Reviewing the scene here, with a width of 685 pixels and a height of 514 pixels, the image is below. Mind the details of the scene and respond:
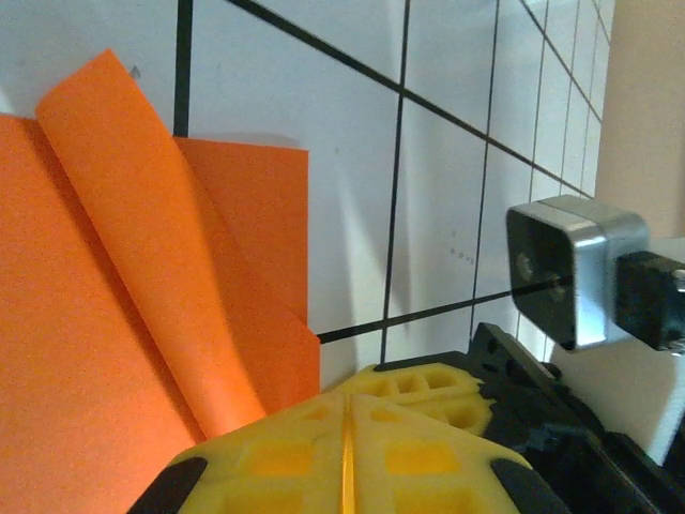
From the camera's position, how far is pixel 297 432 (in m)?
0.072

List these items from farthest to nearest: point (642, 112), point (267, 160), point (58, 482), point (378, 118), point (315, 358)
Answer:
point (642, 112)
point (378, 118)
point (315, 358)
point (267, 160)
point (58, 482)

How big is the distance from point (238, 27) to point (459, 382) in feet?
0.434

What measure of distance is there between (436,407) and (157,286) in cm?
9.4

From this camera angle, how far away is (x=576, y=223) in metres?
0.119

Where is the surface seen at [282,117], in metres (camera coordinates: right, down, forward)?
(-0.018, -0.043, 0.129)

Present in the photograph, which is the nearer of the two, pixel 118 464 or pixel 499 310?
pixel 118 464

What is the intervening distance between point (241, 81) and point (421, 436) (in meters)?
0.100

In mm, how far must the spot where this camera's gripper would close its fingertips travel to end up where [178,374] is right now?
44

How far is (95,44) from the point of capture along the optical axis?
0.088m

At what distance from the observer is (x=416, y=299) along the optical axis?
0.207 m

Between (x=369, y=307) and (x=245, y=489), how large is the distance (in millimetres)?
121

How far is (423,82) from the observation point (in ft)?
0.628

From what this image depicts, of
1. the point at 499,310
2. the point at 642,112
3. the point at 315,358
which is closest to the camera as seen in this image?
the point at 315,358

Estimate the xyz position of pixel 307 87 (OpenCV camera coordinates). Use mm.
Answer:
(-11, -56, 136)

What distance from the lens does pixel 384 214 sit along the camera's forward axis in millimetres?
178

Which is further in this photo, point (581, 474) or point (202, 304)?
point (581, 474)

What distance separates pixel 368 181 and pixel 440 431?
112mm

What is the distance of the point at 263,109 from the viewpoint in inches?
4.88

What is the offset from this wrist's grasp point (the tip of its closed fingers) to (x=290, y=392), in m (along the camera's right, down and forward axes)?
(-0.018, 0.009, 0.044)

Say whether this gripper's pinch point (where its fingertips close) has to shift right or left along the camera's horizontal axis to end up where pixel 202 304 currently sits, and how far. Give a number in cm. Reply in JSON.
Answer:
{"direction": "left", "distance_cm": 3.5}

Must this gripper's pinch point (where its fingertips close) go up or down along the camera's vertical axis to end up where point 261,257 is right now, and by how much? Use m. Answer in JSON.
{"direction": "up", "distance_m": 0.035}

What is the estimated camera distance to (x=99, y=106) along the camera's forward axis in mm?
84

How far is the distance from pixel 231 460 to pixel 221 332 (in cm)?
5.0

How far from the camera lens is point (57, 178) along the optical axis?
0.279 feet

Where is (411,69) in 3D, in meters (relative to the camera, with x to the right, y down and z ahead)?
(0.031, -0.083, 0.183)

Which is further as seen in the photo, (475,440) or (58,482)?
(58,482)
